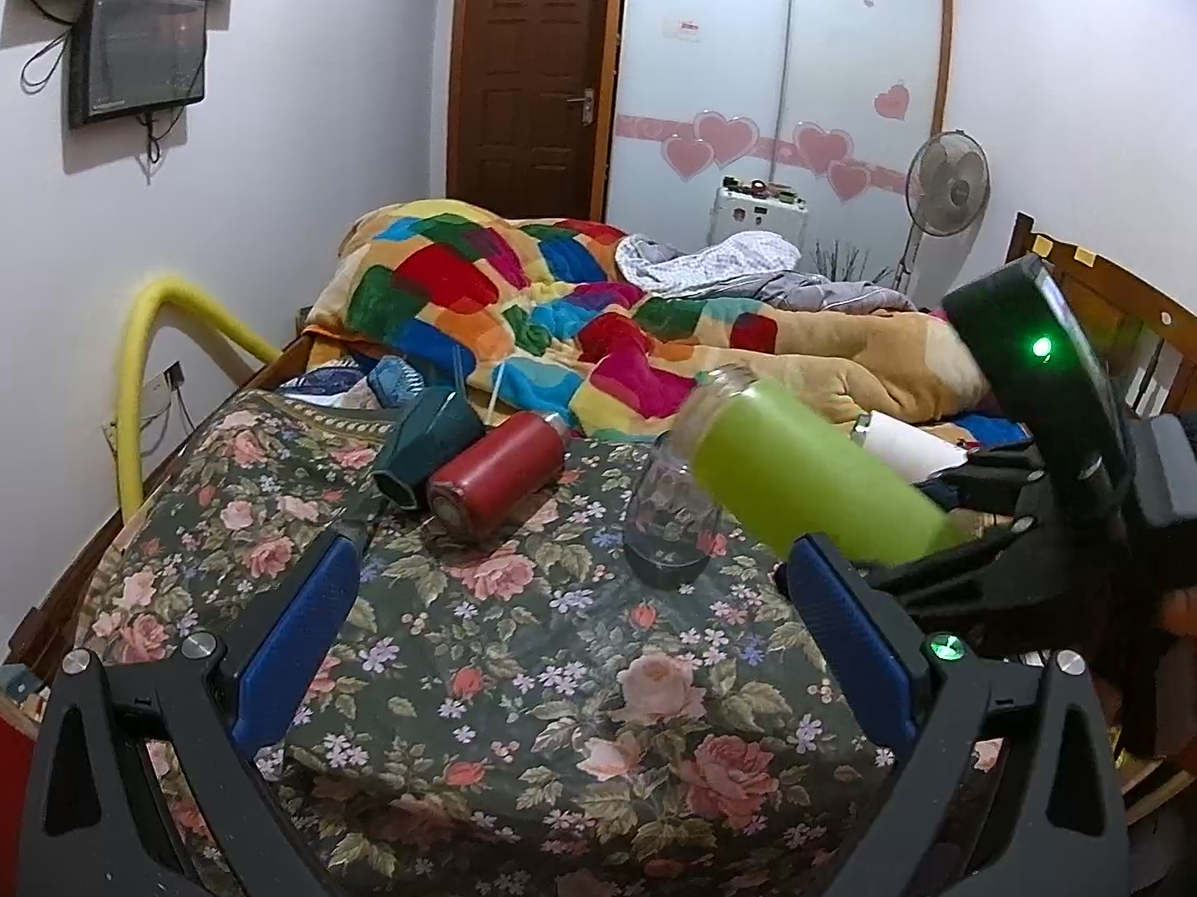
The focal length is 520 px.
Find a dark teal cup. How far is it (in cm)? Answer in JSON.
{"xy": [424, 444], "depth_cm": 37.8}
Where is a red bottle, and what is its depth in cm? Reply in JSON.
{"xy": [501, 473], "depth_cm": 37.0}
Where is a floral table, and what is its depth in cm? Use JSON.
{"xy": [539, 687], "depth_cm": 27.5}
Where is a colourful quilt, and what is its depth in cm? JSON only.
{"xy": [574, 302], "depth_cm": 95.1}
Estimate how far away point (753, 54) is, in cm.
172.2
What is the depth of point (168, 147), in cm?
87.2
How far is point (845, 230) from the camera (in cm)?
201.1
